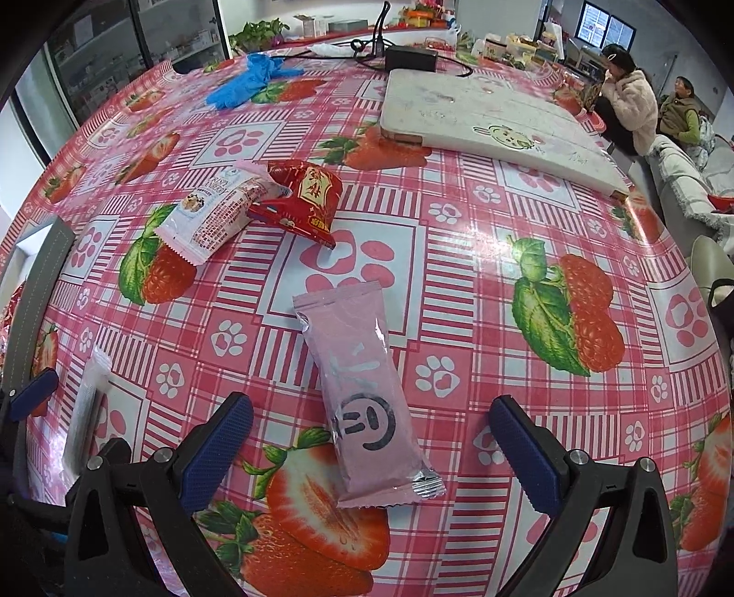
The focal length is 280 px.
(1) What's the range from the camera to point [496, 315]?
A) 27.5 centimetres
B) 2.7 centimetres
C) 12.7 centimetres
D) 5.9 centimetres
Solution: C
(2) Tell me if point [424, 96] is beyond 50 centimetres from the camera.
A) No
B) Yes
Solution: A
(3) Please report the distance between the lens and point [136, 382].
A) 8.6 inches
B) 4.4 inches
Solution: B
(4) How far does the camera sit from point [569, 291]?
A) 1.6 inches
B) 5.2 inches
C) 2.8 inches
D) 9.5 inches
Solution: B
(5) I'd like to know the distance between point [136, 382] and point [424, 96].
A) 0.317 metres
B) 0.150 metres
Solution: A
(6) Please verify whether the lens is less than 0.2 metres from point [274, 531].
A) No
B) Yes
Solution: B
